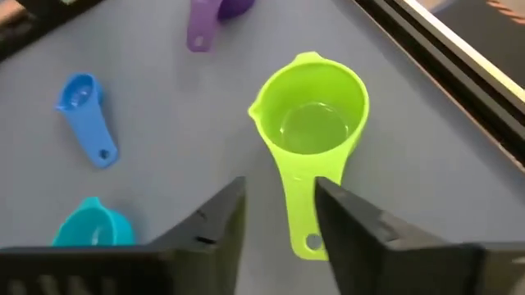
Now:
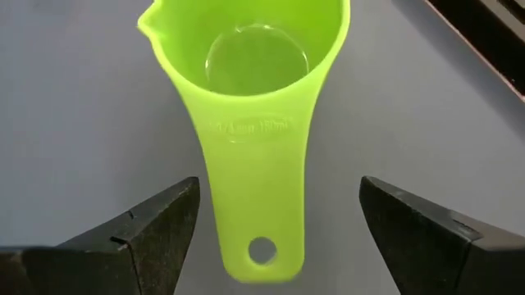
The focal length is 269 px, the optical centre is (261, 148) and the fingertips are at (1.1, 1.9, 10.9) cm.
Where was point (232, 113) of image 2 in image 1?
[299, 164]
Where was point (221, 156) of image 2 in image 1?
[292, 187]
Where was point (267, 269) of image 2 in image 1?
[316, 253]
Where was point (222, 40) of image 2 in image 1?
[291, 113]
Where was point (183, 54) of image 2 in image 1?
[270, 125]
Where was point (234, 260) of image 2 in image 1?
[298, 246]
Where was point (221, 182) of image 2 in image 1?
[291, 200]
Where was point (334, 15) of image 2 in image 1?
[360, 101]
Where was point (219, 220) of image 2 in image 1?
[291, 222]
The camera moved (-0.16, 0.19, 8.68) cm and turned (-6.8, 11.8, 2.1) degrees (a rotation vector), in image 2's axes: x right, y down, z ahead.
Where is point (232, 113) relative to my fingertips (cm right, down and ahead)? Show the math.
In image 1: (299, 164)
Lens distortion: small
With the camera's turn undone = (299, 164) rotated by (6.8, -11.8, -2.1) degrees = (243, 132)
Disparity in y = 132 - 113 = 19 px
Pixels from centre = 132 - 148 = -16 px
Depth = (focal length · move down - pixels from centre · move ahead) / disparity = (269 · 0.19 - (-16) · 8.68) / 19 = (51.11 - (-138.88)) / 19 = 189.99 / 19 = 10.0 cm
Right of the camera = (x - centre x) · depth / focal length = (232 - 261) · 10.0 / 269 = -1.1 cm
Down from the camera = (y - centre y) · depth / focal length = (113 - 148) · 10.0 / 269 = -1.3 cm
Offset = (right, down, depth) - fingertips = (-1.1, -1.3, 10.0) - (1.1, 1.9, 10.9) = (-2.2, -3.2, -0.9) cm
Between the fingers? no
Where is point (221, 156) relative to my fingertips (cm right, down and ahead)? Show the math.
In image 1: (292, 187)
Lens distortion: small
With the camera's turn undone = (292, 187) rotated by (6.8, -11.8, -2.1) degrees = (237, 155)
Disparity in x = 237 - 221 = 16 px
Pixels from centre = 237 - 261 = -24 px
Depth = (focal length · move right - pixels from centre · move ahead) / disparity = (269 · (-0.16) - (-24) · 8.68) / 16 = (-43.04 - (-208.32)) / 16 = 165.28 / 16 = 10.3 cm
Right of the camera = (x - centre x) · depth / focal length = (221 - 261) · 10.3 / 269 = -1.5 cm
Down from the camera = (y - centre y) · depth / focal length = (156 - 148) · 10.3 / 269 = 0.3 cm
Offset = (right, down, depth) - fingertips = (-1.5, 0.3, 10.3) - (1.1, 1.9, 10.9) = (-2.6, -1.6, -0.6) cm
Between the fingers? maybe
